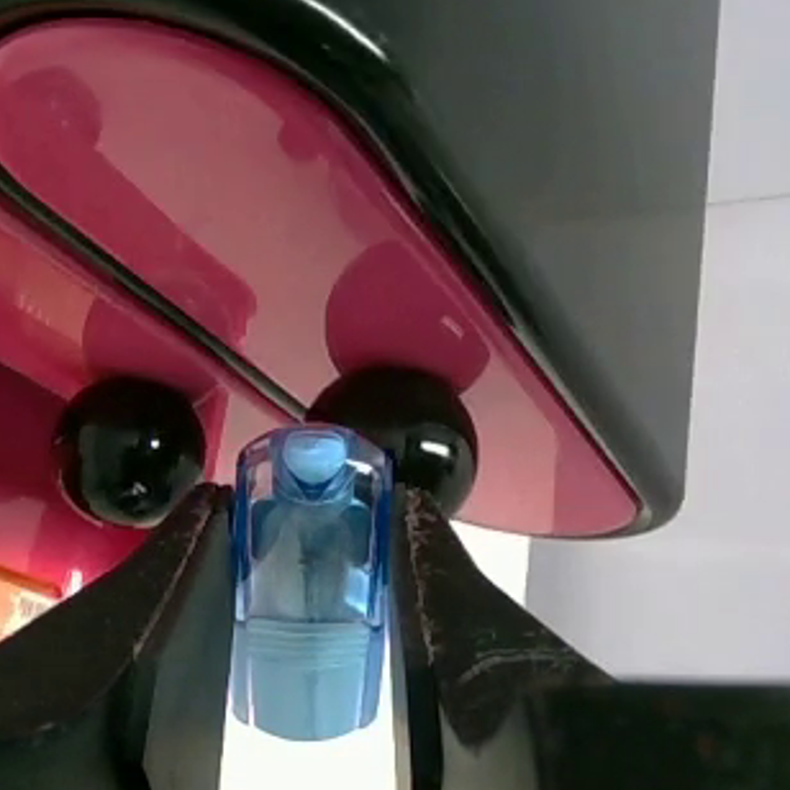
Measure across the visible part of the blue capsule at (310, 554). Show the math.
Physical span ≈ 4.2 cm
Endpoints: (306, 740), (313, 427)
Span in pixels = √((313 - 306)² + (740 - 427)²) = 313 px
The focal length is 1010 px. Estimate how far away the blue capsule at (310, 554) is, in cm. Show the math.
Depth = focal length · physical span / span in pixels = 1010 · 4.2 / 313 = 13.6 cm
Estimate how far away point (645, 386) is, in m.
0.19
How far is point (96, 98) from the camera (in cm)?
11.8
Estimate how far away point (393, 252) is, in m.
0.14
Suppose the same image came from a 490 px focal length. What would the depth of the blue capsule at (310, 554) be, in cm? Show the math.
Depth = focal length · physical span / span in pixels = 490 · 4.2 / 313 = 6.6 cm
